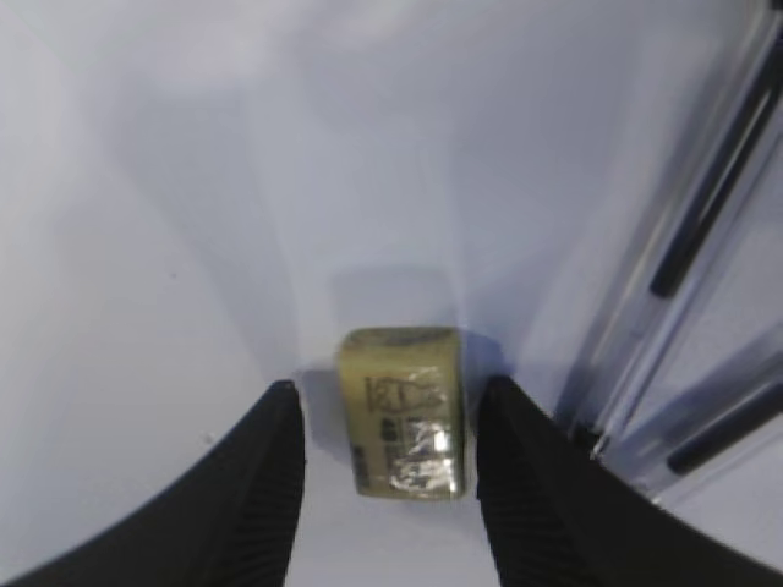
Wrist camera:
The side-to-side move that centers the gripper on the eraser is 0.3 cm to the right.
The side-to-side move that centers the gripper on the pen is 5.2 cm to the right.
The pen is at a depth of 10.1 cm.
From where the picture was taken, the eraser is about 11.2 cm away.
